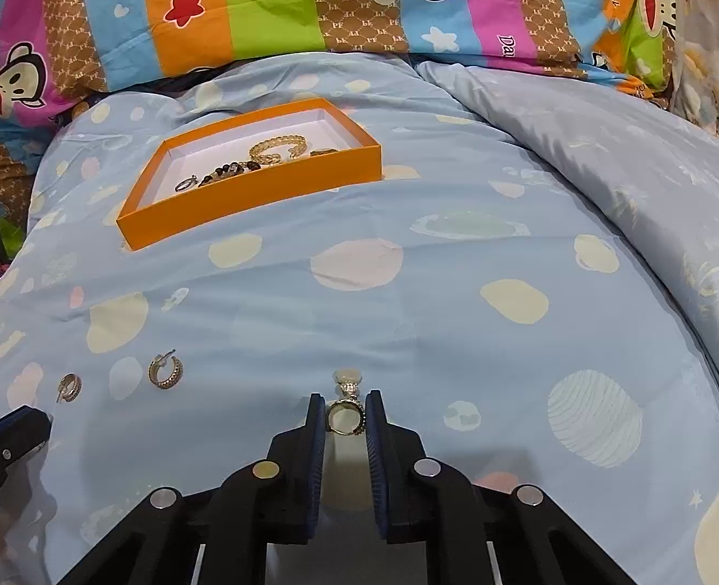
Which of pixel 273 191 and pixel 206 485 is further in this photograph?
pixel 273 191

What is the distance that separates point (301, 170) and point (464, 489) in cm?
21.7

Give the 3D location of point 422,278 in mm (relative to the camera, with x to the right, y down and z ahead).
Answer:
(32, -8, 169)

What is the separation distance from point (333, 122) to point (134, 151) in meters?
0.375

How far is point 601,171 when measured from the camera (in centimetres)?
20.3

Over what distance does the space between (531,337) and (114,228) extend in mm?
340

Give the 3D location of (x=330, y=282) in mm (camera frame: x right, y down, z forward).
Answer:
(-15, -5, 172)

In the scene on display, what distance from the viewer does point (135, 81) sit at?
1.377ft

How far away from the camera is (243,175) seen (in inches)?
8.46

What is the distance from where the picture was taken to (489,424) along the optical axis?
4.44 inches

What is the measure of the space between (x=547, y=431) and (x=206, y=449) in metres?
0.135

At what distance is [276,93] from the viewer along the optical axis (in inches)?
15.28

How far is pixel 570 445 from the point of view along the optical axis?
0.332 ft

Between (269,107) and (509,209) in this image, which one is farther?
(269,107)

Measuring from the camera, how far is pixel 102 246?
0.772 ft

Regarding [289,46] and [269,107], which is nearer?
[269,107]

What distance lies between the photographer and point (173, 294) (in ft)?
0.581

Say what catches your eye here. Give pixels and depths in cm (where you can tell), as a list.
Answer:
- plain hoop (70,387)
- orange tray (246,202): 22.7 cm
- ribbed hoop (165,373)
- duvet (451,294): 16.0 cm
- stone (344,417): 12.0 cm
